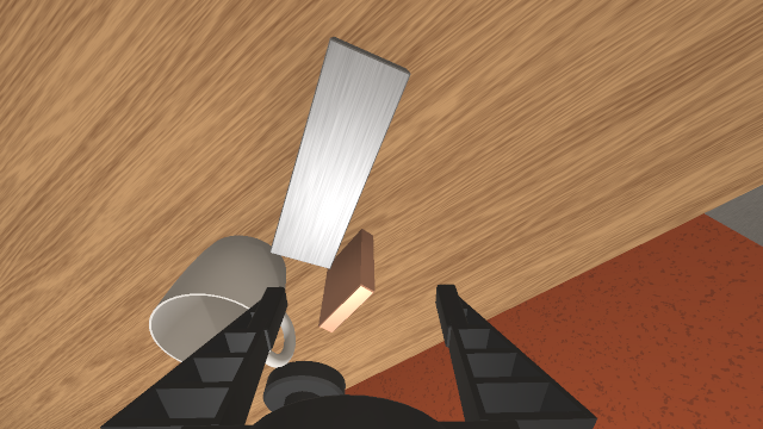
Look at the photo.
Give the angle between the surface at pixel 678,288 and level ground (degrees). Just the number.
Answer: 90
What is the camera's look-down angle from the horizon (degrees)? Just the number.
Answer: 59
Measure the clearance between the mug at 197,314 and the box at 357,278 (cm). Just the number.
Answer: 3.1
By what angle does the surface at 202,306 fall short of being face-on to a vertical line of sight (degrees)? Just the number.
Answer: 84
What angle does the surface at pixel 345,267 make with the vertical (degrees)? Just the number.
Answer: 0
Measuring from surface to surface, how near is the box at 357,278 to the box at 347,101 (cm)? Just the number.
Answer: 0.6
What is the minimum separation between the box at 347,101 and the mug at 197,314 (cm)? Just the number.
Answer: 1.0
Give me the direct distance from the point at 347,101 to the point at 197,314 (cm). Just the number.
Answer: 20.8
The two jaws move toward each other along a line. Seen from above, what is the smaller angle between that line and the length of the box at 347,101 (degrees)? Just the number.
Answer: 68
